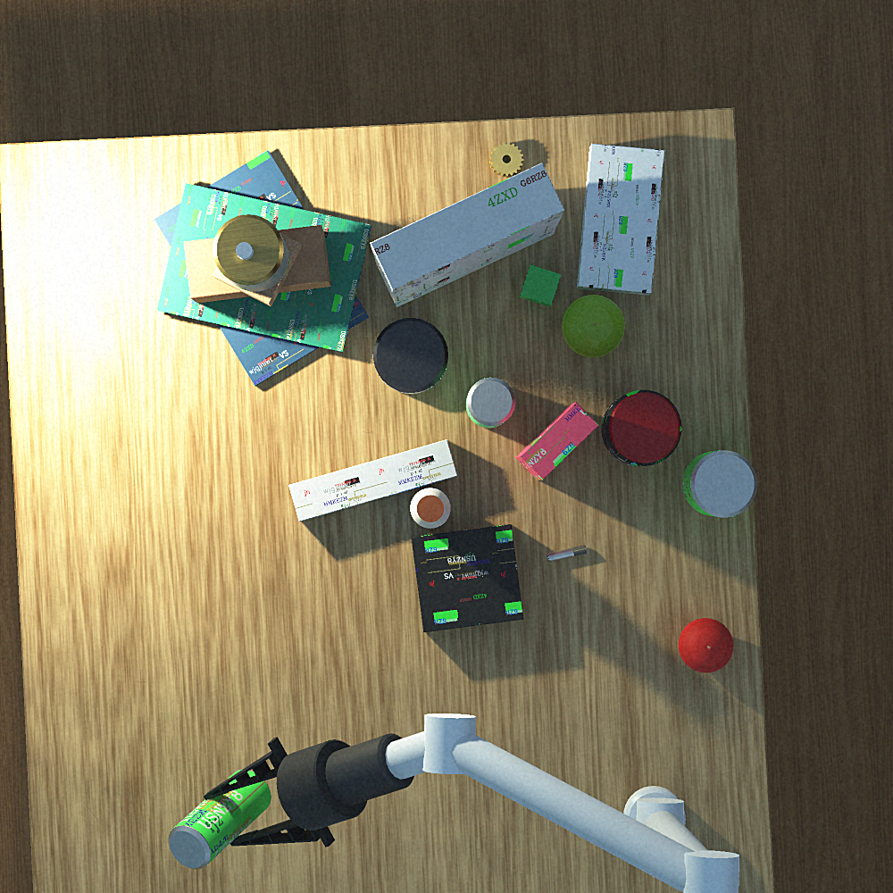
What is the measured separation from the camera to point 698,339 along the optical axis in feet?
10.29

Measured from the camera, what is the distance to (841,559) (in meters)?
4.06

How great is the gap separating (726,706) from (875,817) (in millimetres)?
1010

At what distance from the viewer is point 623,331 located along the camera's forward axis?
3095 millimetres

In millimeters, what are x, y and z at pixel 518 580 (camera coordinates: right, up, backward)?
(81, -151, -3098)

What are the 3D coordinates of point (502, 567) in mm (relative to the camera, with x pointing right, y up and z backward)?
(63, -136, -3097)

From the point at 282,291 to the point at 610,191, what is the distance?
15.19 inches

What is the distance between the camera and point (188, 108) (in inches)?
160.08

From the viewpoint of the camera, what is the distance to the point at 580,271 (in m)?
3.10

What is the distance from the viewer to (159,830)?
3127mm

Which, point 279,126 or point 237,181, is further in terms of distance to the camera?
point 279,126

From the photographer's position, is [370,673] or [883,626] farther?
[883,626]

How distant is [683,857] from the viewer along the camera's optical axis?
260.8 cm

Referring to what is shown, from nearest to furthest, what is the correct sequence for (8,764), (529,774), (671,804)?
1. (529,774)
2. (671,804)
3. (8,764)

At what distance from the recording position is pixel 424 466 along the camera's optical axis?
309.6cm

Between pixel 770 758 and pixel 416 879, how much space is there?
1.06 metres

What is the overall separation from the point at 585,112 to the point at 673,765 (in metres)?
1.27
